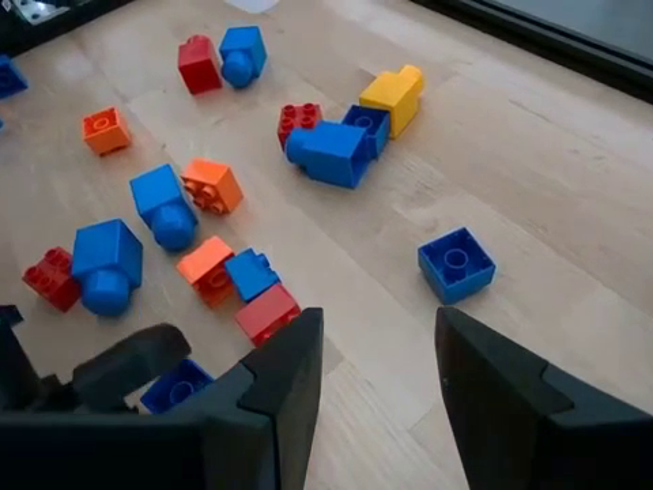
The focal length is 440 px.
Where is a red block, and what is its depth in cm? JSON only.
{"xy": [196, 56], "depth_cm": 40.5}
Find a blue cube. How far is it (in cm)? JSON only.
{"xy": [457, 266], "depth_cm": 24.9}
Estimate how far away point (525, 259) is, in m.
0.270
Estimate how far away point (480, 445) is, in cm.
7.9
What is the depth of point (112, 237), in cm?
28.9
